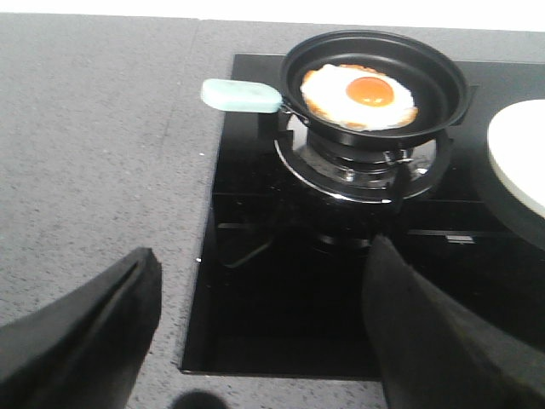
* **real length of the pale blue handle at pixel (x=222, y=94):** 6.4 centimeters
* **the pale blue handle at pixel (x=222, y=94)-the fried egg at pixel (x=354, y=97) closer to camera:** The pale blue handle
